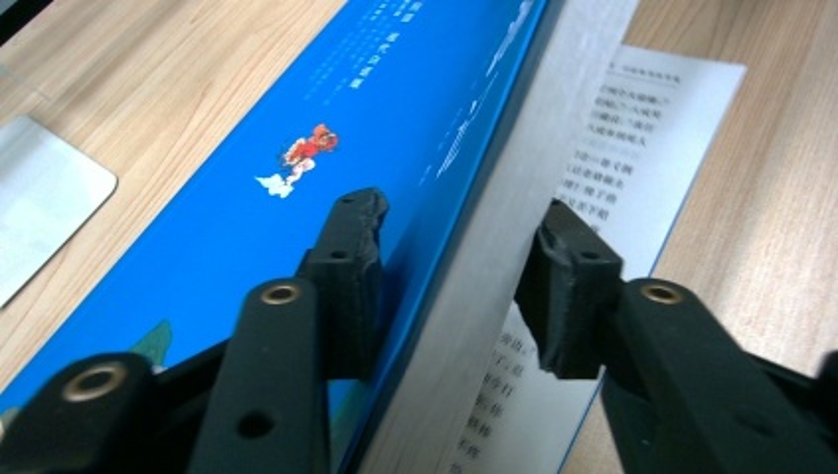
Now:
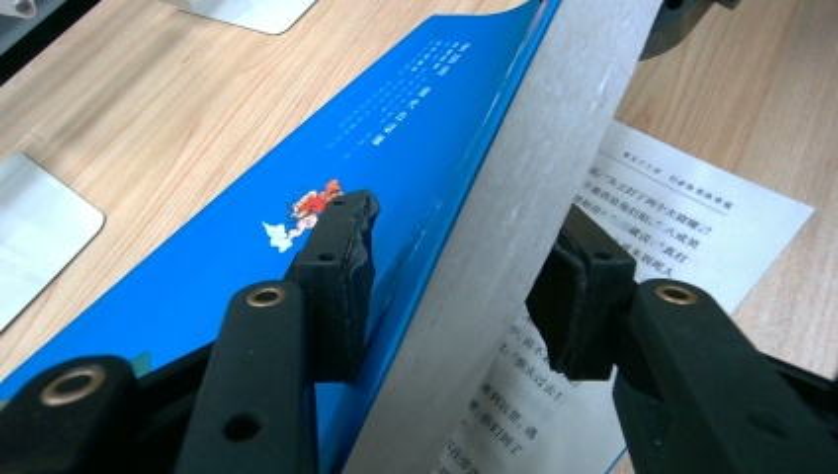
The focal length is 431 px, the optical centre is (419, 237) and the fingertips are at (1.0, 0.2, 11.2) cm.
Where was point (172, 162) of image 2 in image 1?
[186, 124]
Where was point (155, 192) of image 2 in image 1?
[168, 154]
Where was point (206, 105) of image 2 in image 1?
[218, 66]
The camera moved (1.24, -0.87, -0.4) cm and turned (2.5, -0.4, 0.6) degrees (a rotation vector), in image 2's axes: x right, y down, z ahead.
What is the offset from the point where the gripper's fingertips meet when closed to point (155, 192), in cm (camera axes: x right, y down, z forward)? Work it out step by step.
Match in image 1: (168, 154)
Lens distortion: small
With the camera's turn undone = (168, 154) rotated by (-2.5, 0.4, -0.6) degrees = (173, 176)
Disparity in x = 173 - 155 = 18 px
Pixels from centre = 173 - 419 = -246 px
Depth = (focal length · move right - pixels from centre · move ahead) / disparity = (431 · 1.24 - (-246) · (-0.4)) / 18 = (534.44 - 98.4) / 18 = 436.04 / 18 = 24.2 cm
Right of the camera ≈ -15.0 cm
Down from the camera ≈ -2.5 cm
Offset = (right, down, depth) - fingertips = (-15.0, -2.5, 24.2) - (1.0, 0.2, 11.2) = (-16.0, -2.7, 13.0) cm
Between the fingers? no
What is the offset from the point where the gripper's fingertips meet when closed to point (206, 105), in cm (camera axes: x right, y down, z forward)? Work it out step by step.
Match in image 1: (218, 66)
Lens distortion: small
With the camera's turn undone = (218, 66) rotated by (-2.5, 0.4, -0.6) degrees = (223, 90)
Disparity in x = 223 - 206 = 17 px
Pixels from centre = 223 - 419 = -196 px
Depth = (focal length · move right - pixels from centre · move ahead) / disparity = (431 · 1.24 - (-196) · (-0.4)) / 17 = (534.44 - 78.4) / 17 = 456.04 / 17 = 26.8 cm
Right of the camera ≈ -13.4 cm
Down from the camera ≈ -8.3 cm
Offset = (right, down, depth) - fingertips = (-13.4, -8.3, 26.8) - (1.0, 0.2, 11.2) = (-14.4, -8.5, 15.6) cm
Between the fingers? no
